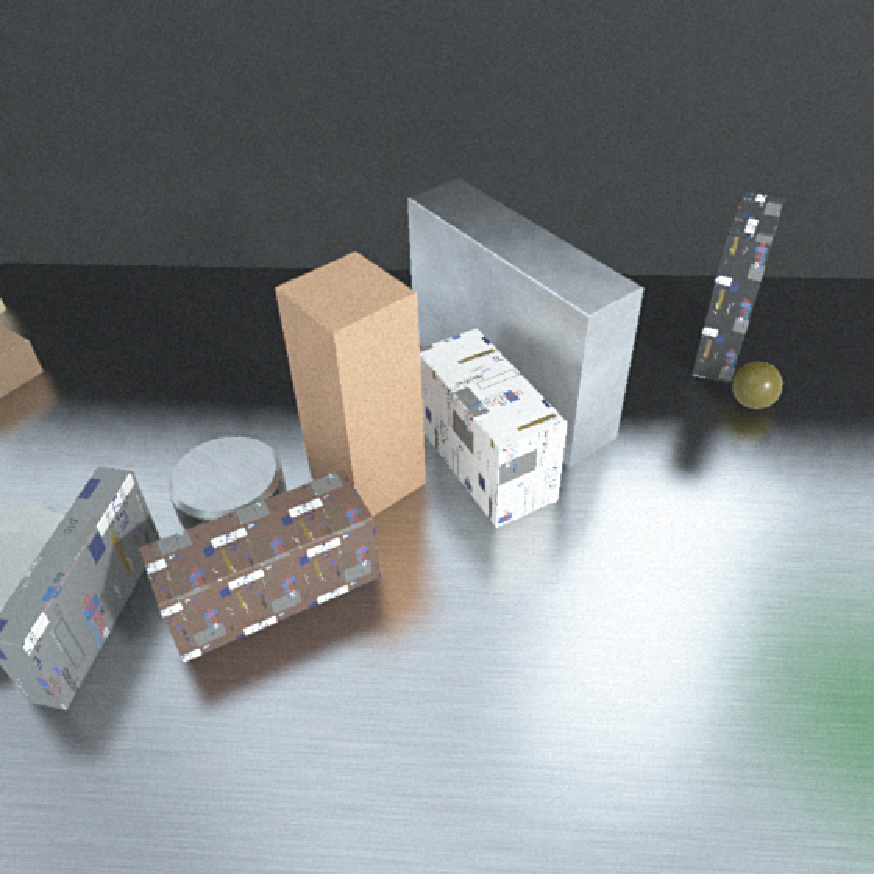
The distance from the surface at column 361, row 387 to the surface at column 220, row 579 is 15 cm.
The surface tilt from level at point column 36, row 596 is 0 deg.
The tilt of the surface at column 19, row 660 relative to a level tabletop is 90 deg.
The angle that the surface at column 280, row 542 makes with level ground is 0 deg.
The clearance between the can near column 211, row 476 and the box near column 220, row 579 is 3 cm.
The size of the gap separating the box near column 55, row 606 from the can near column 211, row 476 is 2 cm.
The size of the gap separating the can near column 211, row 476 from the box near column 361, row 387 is 2 cm.
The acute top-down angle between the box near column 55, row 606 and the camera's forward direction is 13 deg.
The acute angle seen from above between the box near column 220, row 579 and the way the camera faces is 64 deg.
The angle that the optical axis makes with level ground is 45 deg.
